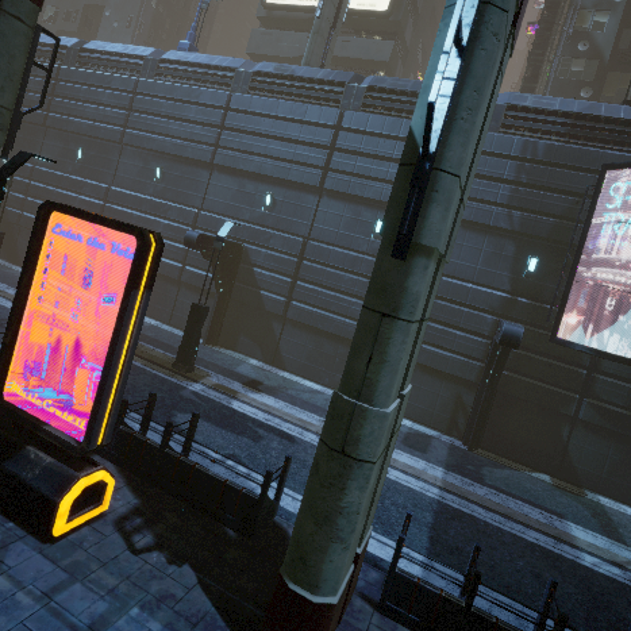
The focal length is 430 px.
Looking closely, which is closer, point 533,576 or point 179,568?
point 179,568

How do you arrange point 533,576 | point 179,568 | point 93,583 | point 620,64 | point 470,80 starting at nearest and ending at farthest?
point 470,80 → point 93,583 → point 179,568 → point 533,576 → point 620,64

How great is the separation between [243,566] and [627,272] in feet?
50.6

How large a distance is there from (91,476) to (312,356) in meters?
12.6

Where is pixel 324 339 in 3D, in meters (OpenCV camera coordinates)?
(0.44, 0.99, 19.11)

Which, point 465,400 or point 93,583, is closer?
point 93,583

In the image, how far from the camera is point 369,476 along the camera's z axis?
5441 millimetres

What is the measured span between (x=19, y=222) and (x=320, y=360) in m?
20.1

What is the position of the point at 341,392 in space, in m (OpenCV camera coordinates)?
(0.33, 0.94, 5.55)

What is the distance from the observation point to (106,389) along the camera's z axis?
688 cm

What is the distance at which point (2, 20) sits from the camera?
9.32 metres

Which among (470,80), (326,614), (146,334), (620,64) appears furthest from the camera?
(620,64)

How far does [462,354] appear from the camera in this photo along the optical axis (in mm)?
16938

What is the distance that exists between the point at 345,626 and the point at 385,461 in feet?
8.58

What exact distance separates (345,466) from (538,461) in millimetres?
13842

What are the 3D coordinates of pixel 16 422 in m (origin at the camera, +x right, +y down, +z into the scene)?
(-4.94, 1.73, 7.53)

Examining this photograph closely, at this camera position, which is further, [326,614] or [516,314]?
[516,314]

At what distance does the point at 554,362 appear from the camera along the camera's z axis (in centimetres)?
1576

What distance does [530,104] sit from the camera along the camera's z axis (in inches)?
637

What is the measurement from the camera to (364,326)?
17.6 feet

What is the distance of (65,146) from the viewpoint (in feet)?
80.3

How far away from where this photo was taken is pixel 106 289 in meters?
23.5

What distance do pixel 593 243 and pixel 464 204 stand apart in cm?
1171
